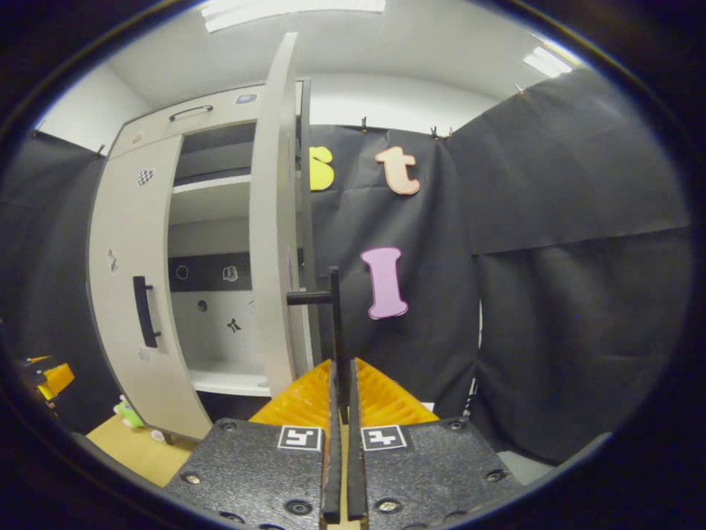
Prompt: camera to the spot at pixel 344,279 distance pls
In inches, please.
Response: About 35.7 inches.

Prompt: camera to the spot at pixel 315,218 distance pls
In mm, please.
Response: Around 919 millimeters.

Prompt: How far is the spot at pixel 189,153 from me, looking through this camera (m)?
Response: 0.418 meters, roughly.

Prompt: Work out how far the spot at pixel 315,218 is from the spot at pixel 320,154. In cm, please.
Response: My estimate is 34.3 centimeters.

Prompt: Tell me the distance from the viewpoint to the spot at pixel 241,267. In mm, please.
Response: About 621 millimeters.

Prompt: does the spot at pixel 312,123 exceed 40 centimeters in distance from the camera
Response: Yes

